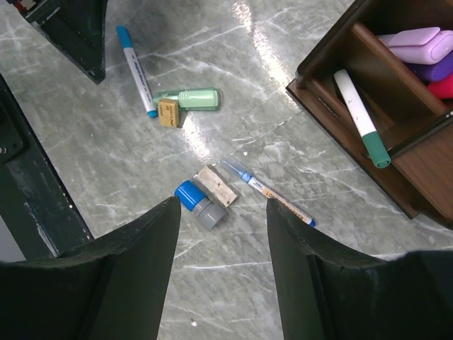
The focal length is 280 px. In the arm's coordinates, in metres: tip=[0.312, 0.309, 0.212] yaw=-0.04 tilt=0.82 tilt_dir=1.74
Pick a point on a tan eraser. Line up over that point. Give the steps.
Tan eraser: at (208, 178)
Where the gripper would land: (263, 172)
Error right in the image ≈ -0.066 m
Error up in the image ≈ -0.010 m
Image right, in the arm's axes = (cos(yaw), sin(yaw)) = (cos(-0.04), sin(-0.04)) = (0.999, -0.040)
Image up, in the arm's axes = (-sin(yaw), cos(yaw)) = (0.040, 0.999)
Move = error right × image right + error up × image up = -0.066 × (0.999, -0.040) + (-0.010) × (0.040, 0.999) = (-0.066, -0.007) m
Target = tip + move = (0.312, 0.309) + (-0.066, -0.007) = (0.246, 0.302) m
Distance to move = √((-0.066)² + (-0.007)²) = 0.066 m
Lined up before the move (within 0.02 m)? 0.066 ≥ 0.02, so no
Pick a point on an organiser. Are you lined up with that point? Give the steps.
Organiser: at (411, 120)
Where the gripper would land: (263, 172)
Error right in the image ≈ 0.138 m
Error up in the image ≈ 0.055 m
Image right, in the arm's axes = (cos(yaw), sin(yaw)) = (cos(-0.04), sin(-0.04)) = (0.999, -0.040)
Image up, in the arm's axes = (-sin(yaw), cos(yaw)) = (0.040, 0.999)
Move = error right × image right + error up × image up = 0.138 × (0.999, -0.040) + 0.055 × (0.040, 0.999) = (0.140, 0.049) m
Target = tip + move = (0.312, 0.309) + (0.140, 0.049) = (0.452, 0.358) m
Distance to move = √(0.140² + 0.049²) = 0.148 m
Lined up (within 0.02 m)? 0.148 ≥ 0.02, so no
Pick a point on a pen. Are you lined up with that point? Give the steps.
Pen: at (122, 31)
Where the gripper would land: (263, 172)
Error right in the image ≈ -0.180 m
Error up in the image ≈ 0.177 m
Image right, in the arm's axes = (cos(yaw), sin(yaw)) = (cos(-0.04), sin(-0.04)) = (0.999, -0.040)
Image up, in the arm's axes = (-sin(yaw), cos(yaw)) = (0.040, 0.999)
Move = error right × image right + error up × image up = -0.180 × (0.999, -0.040) + 0.177 × (0.040, 0.999) = (-0.173, 0.184) m
Target = tip + move = (0.312, 0.309) + (-0.173, 0.184) = (0.139, 0.493) m
Distance to move = √((-0.173)² + 0.184²) = 0.253 m
Lined up (within 0.02 m)? 0.253 ≥ 0.02, so no
